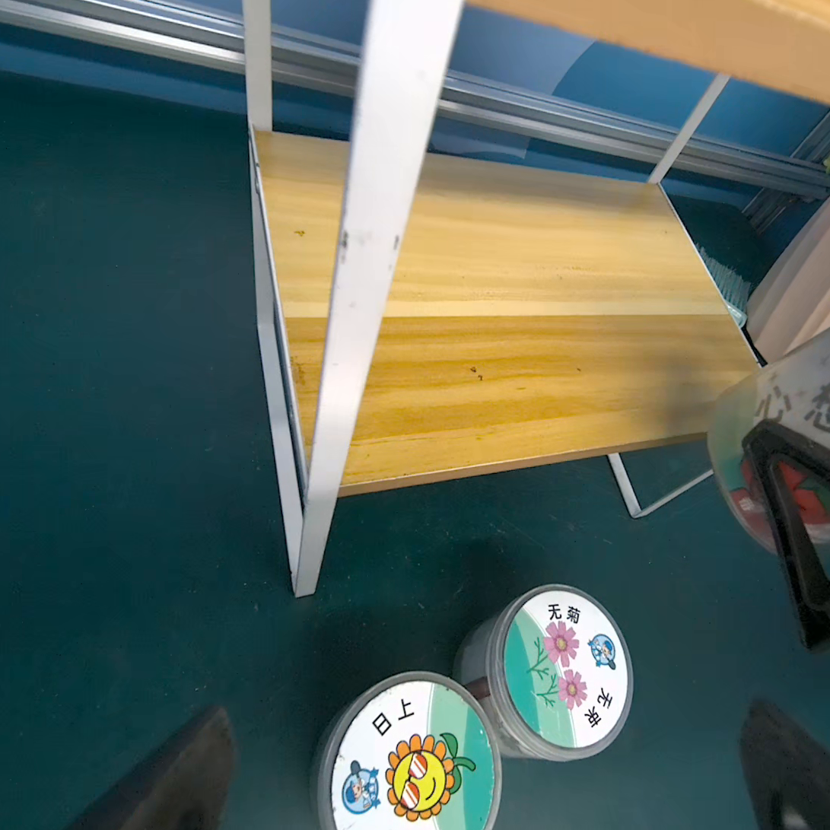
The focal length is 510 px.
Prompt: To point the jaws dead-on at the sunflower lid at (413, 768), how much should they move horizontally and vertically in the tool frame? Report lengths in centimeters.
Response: 3.3 cm left / 14.7 cm down

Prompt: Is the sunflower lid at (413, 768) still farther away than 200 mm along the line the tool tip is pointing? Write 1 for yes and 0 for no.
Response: 0

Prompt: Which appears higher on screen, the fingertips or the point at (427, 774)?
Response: the fingertips

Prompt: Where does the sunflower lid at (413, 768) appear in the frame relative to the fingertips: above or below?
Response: below

